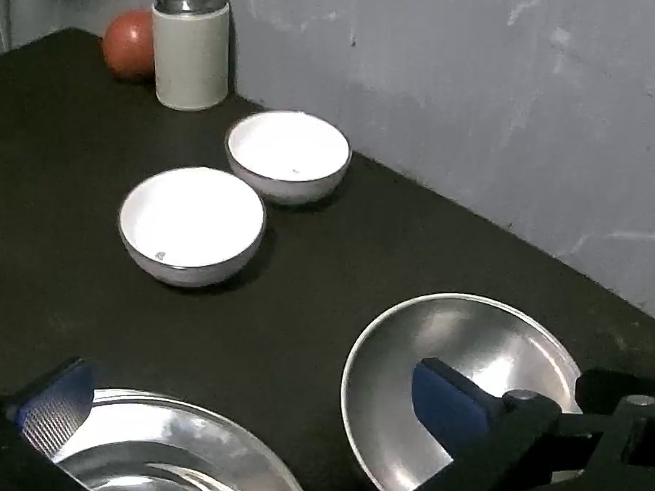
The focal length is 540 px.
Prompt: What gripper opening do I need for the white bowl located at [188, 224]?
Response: 8 cm

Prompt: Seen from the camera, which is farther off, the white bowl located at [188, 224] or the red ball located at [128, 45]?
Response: the red ball

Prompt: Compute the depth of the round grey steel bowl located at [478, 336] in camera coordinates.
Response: 26 cm

